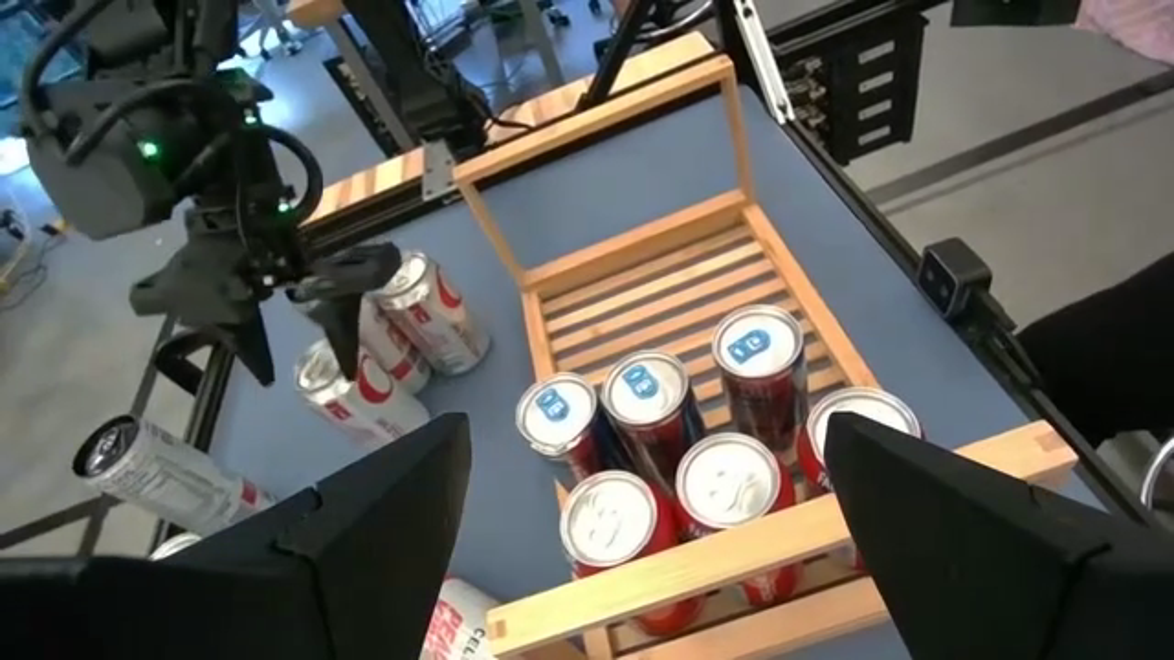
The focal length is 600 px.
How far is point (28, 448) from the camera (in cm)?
233.7
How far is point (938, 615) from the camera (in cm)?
7.7
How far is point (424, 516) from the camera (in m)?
0.09
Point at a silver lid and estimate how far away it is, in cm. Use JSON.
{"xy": [727, 473], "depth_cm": 31.5}
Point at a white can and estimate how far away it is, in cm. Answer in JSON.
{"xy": [373, 409], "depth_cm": 52.1}
